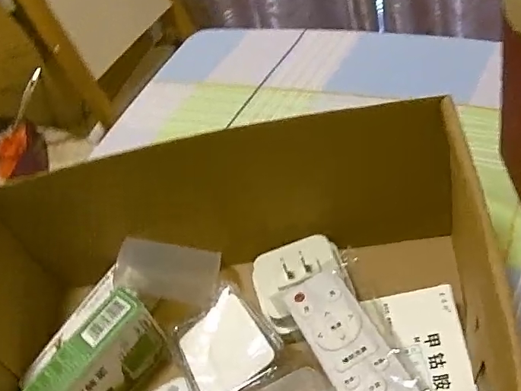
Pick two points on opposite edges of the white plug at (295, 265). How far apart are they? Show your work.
Actual size ≈ 6.7 cm
Opposite edges: (262, 313), (318, 234)
Size in the image = √((318 - 262)² + (313 - 234)²) = 97 px
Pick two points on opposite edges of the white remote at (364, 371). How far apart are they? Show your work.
Actual size ≈ 3.8 cm
Opposite edges: (336, 389), (395, 354)
Size in the image = √((395 - 336)² + (389 - 354)²) = 69 px
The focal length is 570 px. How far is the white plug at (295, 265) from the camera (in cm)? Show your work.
Depth = focal length × actual size / size in the image = 570 × 6.7 / 97 = 39.4 cm
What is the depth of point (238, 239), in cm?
40.5
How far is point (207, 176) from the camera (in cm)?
35.9
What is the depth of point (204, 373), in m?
0.346
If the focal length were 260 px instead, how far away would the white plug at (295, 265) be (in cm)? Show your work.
Depth = focal length × actual size / size in the image = 260 × 6.7 / 97 = 18.0 cm
